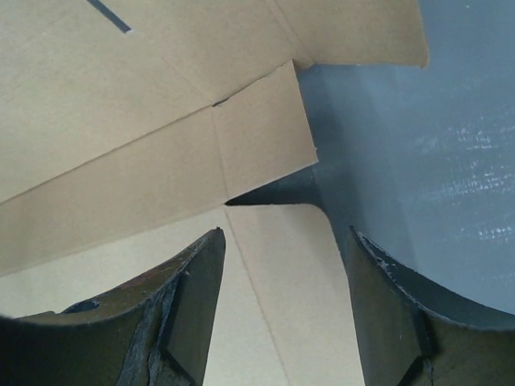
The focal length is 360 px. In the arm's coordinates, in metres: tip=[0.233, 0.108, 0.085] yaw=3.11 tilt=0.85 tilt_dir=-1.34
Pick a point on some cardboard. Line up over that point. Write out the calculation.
Cardboard: pixel (285, 348)
Going straight down, the gripper lands at: (320, 214)
Gap right in the image ≈ -0.023 m
Gap up in the image ≈ -0.089 m
Image right, in the arm's axes = (cos(yaw), sin(yaw)) = (cos(3.11), sin(3.11)) = (-1.000, 0.032)
Image up, in the arm's axes = (-sin(yaw), cos(yaw)) = (-0.032, -1.000)
Move = gap right × image right + gap up × image up = -0.023 × (-1.000, 0.032) + (-0.089) × (-0.032, -1.000) = (0.026, 0.088) m
Goal = tip + move = (0.233, 0.108) + (0.026, 0.088) = (0.259, 0.196) m
Distance to move = √(0.026² + 0.088²) = 0.092 m
Lined up before moving (within 0.02 m)? 0.092 ≥ 0.02, so no
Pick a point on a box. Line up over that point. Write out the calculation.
Box: pixel (132, 132)
Going straight down, the gripper lands at: (320, 214)
Gap right in the image ≈ -0.117 m
Gap up in the image ≈ 0.048 m
Image right, in the arm's axes = (cos(yaw), sin(yaw)) = (cos(3.11), sin(3.11)) = (-1.000, 0.032)
Image up, in the arm's axes = (-sin(yaw), cos(yaw)) = (-0.032, -1.000)
Move = gap right × image right + gap up × image up = -0.117 × (-1.000, 0.032) + 0.048 × (-0.032, -1.000) = (0.115, -0.052) m
Goal = tip + move = (0.233, 0.108) + (0.115, -0.052) = (0.348, 0.056) m
Distance to move = √(0.115² + (-0.052)²) = 0.126 m
Lined up before moving (within 0.02 m)? 0.126 ≥ 0.02, so no
